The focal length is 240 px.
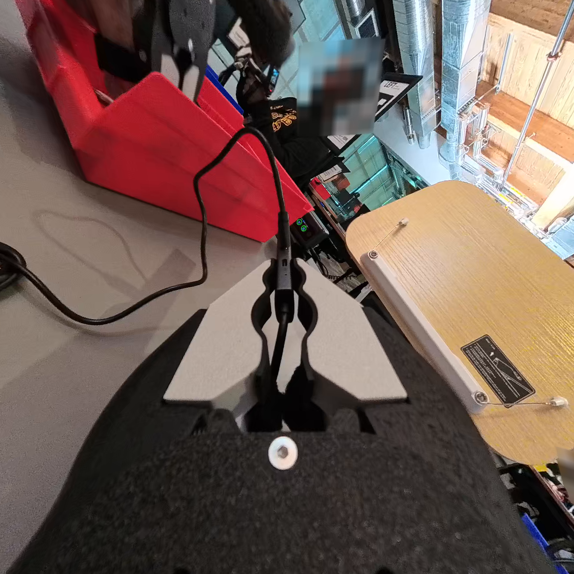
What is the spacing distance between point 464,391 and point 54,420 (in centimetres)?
32.2

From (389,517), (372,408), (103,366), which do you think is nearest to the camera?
(389,517)

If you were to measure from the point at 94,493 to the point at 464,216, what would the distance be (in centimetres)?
45.5

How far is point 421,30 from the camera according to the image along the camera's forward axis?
118.43 inches

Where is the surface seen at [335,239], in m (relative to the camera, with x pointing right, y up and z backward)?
(0.544, 0.534, -2.699)

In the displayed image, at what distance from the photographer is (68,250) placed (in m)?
0.147

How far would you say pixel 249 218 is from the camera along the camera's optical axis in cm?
33.5

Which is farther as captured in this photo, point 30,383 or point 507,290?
point 507,290

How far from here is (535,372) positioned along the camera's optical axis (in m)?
0.266

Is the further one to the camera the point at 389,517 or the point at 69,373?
the point at 69,373

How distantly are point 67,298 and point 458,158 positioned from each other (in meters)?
5.568

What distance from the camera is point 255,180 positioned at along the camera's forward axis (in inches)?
10.60

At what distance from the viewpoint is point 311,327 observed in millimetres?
89

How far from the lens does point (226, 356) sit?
2.98 inches

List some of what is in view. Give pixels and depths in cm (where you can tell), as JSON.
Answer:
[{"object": "red bin", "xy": [155, 149], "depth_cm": 18.9}, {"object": "black plug", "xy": [282, 307], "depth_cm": 11.7}, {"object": "light wooden board", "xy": [465, 279], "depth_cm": 31.7}, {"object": "grey table", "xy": [77, 248], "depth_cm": 15.2}, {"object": "black cable", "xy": [204, 239]}, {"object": "slim dark grey hub", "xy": [284, 273], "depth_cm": 12.5}]

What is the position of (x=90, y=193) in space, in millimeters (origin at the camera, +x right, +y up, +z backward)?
(-153, 73, -188)

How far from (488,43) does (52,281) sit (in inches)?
201.09

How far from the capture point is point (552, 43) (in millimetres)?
2271
